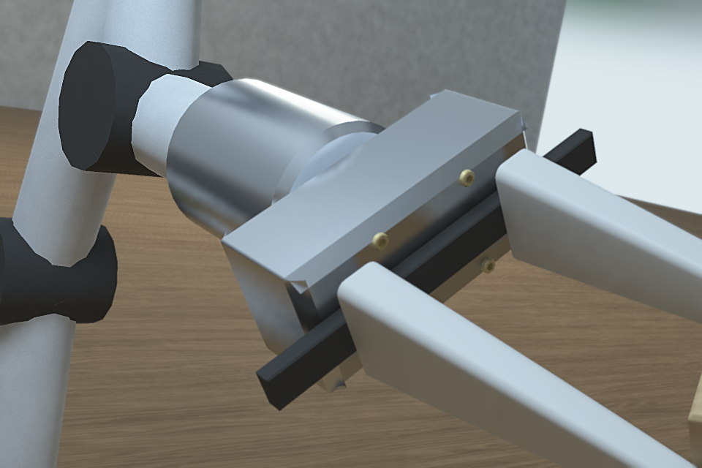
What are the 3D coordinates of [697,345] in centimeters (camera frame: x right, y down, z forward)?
(54.9, 17.6, 152.1)

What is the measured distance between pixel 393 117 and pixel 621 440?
5111 millimetres

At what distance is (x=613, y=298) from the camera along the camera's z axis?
1.830 m

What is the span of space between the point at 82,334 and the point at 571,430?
86.7 cm

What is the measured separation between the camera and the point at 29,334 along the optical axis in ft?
1.556

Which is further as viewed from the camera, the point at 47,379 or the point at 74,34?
the point at 47,379

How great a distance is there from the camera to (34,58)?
13.335 feet

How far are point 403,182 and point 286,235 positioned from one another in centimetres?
3.7

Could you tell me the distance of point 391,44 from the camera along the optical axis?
5147 mm

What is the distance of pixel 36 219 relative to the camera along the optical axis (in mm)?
457

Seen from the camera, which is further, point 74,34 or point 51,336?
point 51,336

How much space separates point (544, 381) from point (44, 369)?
13.09 inches

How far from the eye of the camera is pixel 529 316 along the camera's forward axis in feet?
4.965

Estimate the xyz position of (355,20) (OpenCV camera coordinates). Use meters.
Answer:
(0.025, -1.107, 4.978)

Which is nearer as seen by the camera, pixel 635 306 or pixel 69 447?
pixel 69 447

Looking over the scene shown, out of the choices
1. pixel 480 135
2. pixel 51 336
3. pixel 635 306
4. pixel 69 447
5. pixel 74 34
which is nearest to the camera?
pixel 480 135

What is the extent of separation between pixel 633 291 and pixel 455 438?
25.79 inches

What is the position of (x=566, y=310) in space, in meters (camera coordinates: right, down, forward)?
(0.364, 0.129, 1.624)

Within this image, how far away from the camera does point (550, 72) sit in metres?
5.900

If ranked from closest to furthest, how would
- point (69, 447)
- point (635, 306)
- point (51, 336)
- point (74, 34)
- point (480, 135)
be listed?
point (480, 135) → point (74, 34) → point (51, 336) → point (69, 447) → point (635, 306)

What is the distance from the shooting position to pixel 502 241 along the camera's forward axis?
29.7 cm

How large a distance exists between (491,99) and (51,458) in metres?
5.331

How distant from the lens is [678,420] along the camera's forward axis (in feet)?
3.535
